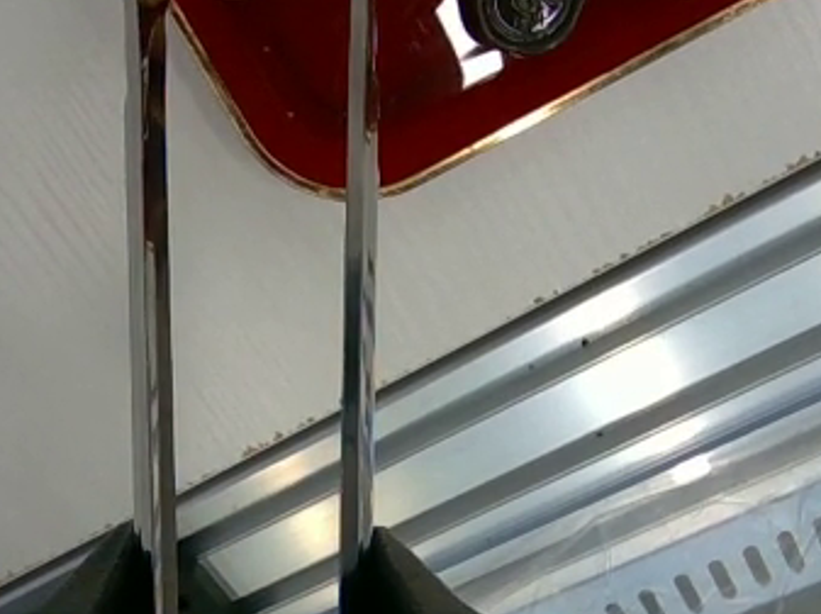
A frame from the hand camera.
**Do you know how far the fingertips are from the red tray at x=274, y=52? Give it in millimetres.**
128

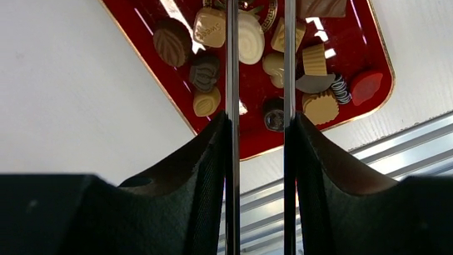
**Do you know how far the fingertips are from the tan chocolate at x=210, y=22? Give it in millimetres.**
112

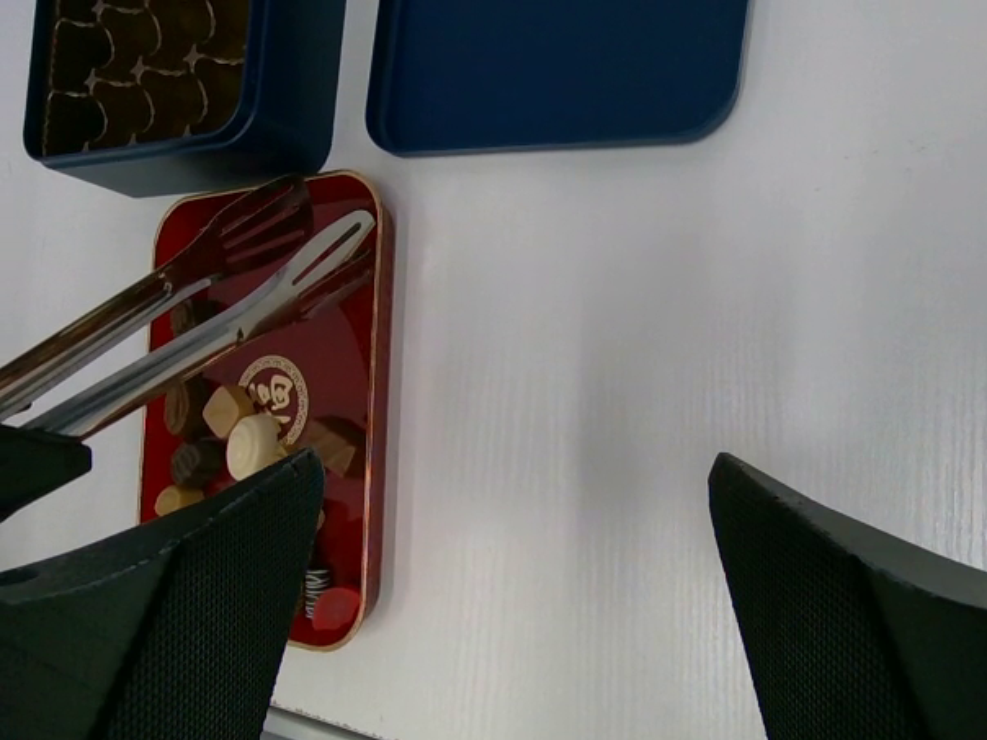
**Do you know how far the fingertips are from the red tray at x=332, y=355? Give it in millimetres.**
215

